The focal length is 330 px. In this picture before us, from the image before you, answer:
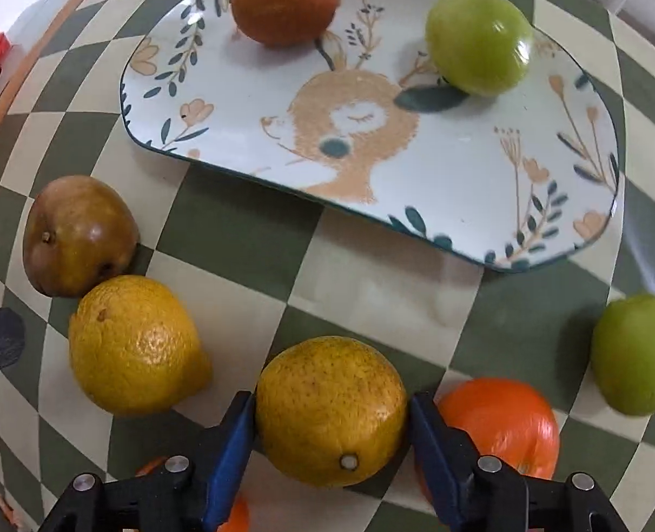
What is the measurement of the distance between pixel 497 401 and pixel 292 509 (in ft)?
0.380

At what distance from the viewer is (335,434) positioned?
8.8 centimetres

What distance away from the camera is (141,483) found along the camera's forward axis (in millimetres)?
57

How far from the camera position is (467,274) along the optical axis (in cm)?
14.2

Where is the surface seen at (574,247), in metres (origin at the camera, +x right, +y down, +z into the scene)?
(0.101, -0.011, 0.110)

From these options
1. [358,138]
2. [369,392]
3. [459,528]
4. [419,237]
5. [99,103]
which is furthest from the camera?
[99,103]

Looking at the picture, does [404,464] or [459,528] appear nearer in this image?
[459,528]

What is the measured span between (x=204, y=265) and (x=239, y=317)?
0.031 metres

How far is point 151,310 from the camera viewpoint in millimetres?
112

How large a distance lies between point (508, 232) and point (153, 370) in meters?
0.152

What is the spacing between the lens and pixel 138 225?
0.162 meters

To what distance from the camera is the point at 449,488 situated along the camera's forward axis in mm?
61

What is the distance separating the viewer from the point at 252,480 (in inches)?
5.51

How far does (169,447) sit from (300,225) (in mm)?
136

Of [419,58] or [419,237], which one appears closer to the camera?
[419,237]

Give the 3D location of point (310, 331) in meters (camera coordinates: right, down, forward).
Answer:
(-0.007, 0.029, 0.146)

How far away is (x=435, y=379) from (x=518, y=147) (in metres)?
0.120

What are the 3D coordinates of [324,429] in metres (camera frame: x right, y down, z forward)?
(-0.001, 0.047, 0.089)

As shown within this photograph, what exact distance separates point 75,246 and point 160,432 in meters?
0.106

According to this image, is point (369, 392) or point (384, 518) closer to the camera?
point (369, 392)

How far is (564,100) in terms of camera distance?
5.17 inches

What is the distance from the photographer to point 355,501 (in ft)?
0.438

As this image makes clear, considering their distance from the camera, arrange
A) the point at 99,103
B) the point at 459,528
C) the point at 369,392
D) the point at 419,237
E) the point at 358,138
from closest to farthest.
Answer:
1. the point at 459,528
2. the point at 369,392
3. the point at 419,237
4. the point at 358,138
5. the point at 99,103
